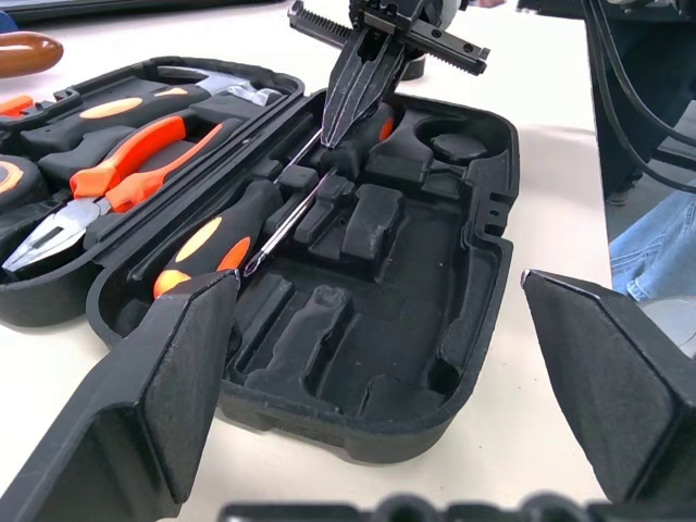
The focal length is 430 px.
So how far away from us is pixel (x=121, y=211) in this picture? Report lengths in millimeters. No need to be exact. Number only. Answer: 198
am i right that pixel (x=37, y=108) is further from camera than pixel (x=166, y=385)
Return a boolean. Answer: true
nearer the camera? pixel (x=608, y=351) or pixel (x=52, y=178) Answer: pixel (x=608, y=351)
depth of pixel (x=380, y=135)
Report lengths in millimeters. No need to be exact. Number only. Answer: 265
how far away is pixel (x=650, y=426) from the camera in this shot
Report lengths in millimeters. No need to be exact. Number only. Answer: 61
Judging from the image, how far is pixel (x=608, y=351) from pixel (x=121, y=211)? Report lengths in millimeters. No need to be exact. Number only. Answer: 199
